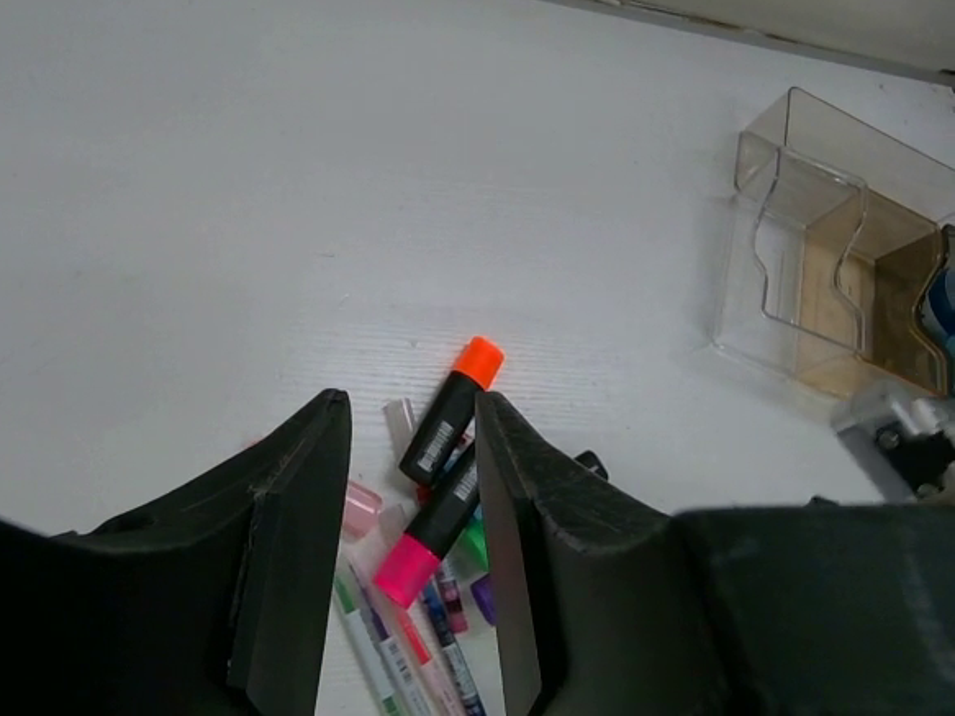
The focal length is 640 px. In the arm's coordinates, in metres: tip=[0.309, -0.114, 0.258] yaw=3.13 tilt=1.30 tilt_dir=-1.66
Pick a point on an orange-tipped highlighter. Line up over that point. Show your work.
Orange-tipped highlighter: pixel (456, 405)
Going straight down, the gripper lands at: (309, 521)
Gap right in the image ≈ 0.081 m
Gap up in the image ≈ 0.069 m
Image right, in the arm's axes = (cos(yaw), sin(yaw)) = (cos(3.13), sin(3.13)) = (-1.000, 0.012)
Image up, in the arm's axes = (-sin(yaw), cos(yaw)) = (-0.012, -1.000)
Move = gap right * image right + gap up * image up = 0.081 * (-1.000, 0.012) + 0.069 * (-0.012, -1.000) = (-0.082, -0.068) m
Target = tip + move = (0.309, -0.114) + (-0.082, -0.068) = (0.227, -0.182) m
Distance to move = sqrt((-0.082)^2 + (-0.068)^2) = 0.107 m
Lined up before moving (within 0.02 m)? 0.107 >= 0.02, so no
